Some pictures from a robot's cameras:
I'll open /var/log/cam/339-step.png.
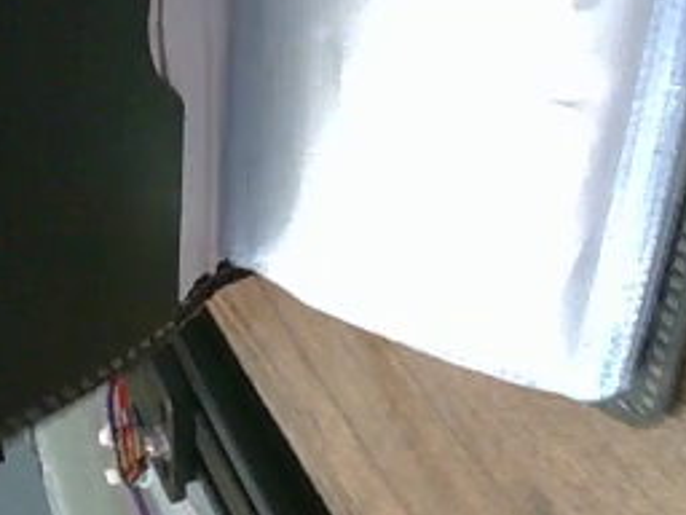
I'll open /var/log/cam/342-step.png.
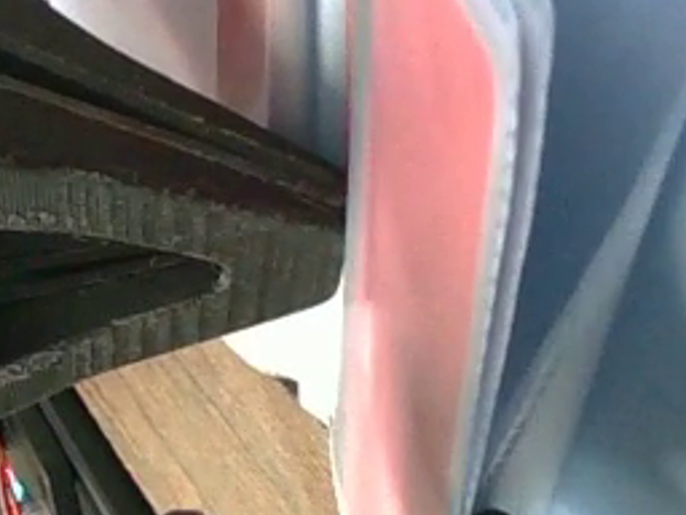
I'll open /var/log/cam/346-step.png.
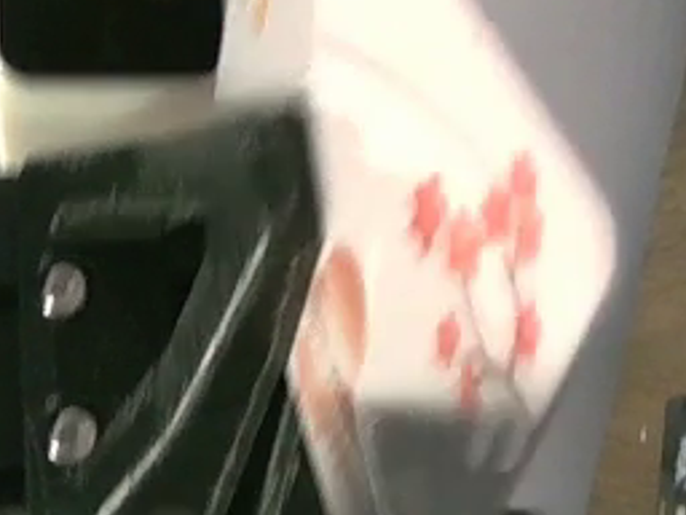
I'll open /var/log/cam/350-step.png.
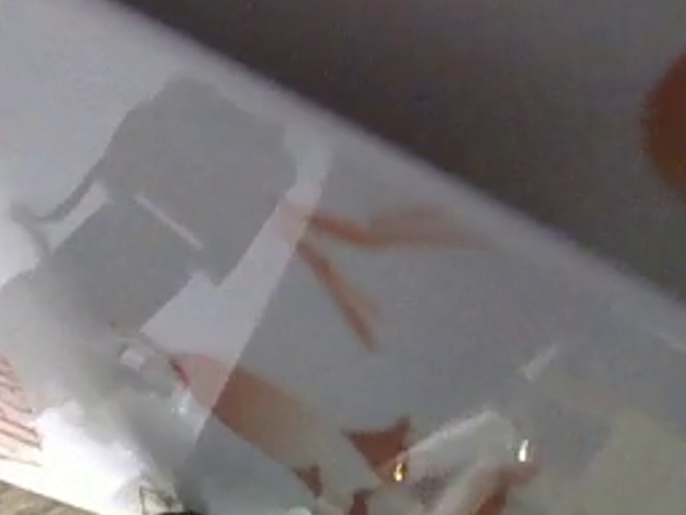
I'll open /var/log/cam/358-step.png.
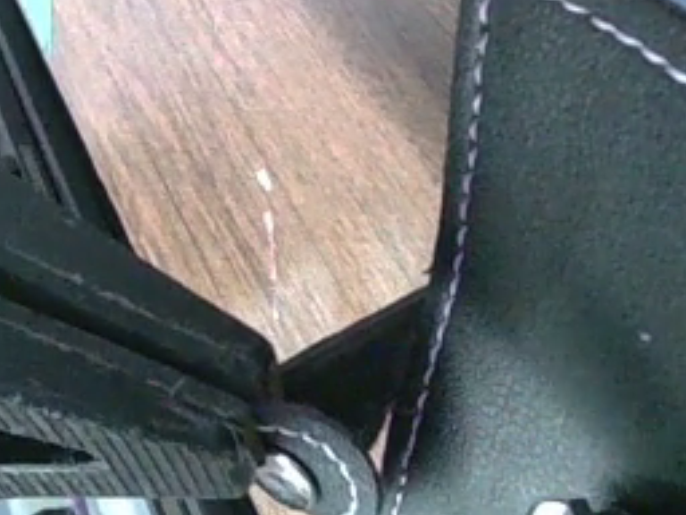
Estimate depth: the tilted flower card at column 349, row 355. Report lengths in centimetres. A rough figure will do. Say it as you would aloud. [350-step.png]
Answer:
six centimetres
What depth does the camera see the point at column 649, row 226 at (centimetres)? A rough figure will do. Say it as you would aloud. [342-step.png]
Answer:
nine centimetres
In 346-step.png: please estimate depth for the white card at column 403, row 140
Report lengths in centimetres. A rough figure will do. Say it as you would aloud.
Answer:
eight centimetres
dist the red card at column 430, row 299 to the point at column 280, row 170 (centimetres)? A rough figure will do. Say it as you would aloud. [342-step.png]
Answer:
three centimetres
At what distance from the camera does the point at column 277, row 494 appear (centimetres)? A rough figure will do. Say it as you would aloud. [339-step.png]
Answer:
thirty-five centimetres
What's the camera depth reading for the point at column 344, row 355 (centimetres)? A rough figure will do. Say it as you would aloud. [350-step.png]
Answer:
six centimetres
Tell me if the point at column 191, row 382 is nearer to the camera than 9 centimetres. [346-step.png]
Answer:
no
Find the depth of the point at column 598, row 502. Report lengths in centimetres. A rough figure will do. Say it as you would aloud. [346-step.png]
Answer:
seventy-two centimetres
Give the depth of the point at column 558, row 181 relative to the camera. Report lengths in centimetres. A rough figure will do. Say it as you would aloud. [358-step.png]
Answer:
eight centimetres
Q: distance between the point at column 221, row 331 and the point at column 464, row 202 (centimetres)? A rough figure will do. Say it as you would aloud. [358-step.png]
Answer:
three centimetres
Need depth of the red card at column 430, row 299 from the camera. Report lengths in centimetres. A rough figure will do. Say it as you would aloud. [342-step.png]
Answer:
nine centimetres
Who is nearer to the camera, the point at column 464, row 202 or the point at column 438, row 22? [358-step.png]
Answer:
the point at column 464, row 202
